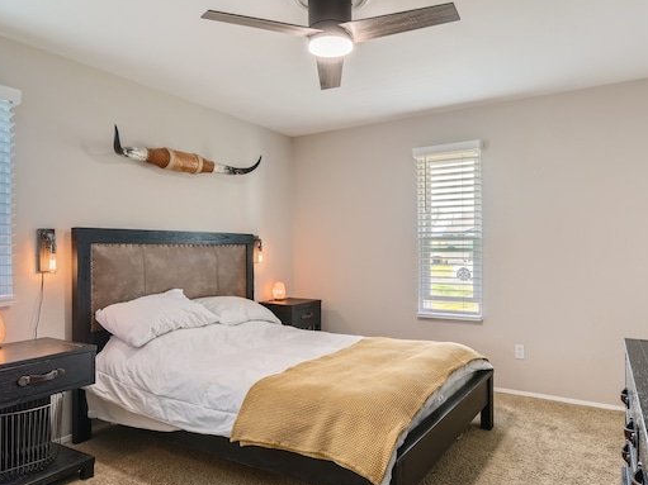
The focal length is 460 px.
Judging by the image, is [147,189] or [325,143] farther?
[325,143]

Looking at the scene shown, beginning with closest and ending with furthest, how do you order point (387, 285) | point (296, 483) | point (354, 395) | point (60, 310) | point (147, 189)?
point (354, 395), point (296, 483), point (60, 310), point (147, 189), point (387, 285)

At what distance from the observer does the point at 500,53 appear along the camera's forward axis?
9.99 ft

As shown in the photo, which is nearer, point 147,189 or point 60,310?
point 60,310

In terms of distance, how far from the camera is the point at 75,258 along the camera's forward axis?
3113 millimetres

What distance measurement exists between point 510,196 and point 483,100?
2.84 ft

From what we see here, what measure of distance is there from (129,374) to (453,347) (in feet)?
6.68

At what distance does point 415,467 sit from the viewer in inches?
79.9

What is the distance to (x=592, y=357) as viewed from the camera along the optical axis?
3.65 m

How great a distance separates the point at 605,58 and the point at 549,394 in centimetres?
261

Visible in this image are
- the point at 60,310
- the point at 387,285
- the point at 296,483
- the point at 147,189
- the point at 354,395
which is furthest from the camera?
the point at 387,285

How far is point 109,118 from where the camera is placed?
340cm

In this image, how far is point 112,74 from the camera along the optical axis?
3.41m

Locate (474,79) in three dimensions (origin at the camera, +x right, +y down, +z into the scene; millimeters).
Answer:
(1144, -1238, 3508)

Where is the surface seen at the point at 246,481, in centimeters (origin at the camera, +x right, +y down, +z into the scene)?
(-43, 133, 255)

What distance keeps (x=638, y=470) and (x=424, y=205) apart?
3447 millimetres

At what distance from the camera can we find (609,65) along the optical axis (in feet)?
10.5

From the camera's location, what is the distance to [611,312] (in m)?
3.58

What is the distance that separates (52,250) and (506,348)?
3.60 m

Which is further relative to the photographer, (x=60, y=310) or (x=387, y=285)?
(x=387, y=285)

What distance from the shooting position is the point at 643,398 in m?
1.31

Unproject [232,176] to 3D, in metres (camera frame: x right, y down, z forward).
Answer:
(-0.87, -0.63, 4.45)

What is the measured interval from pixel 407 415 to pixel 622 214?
264 cm
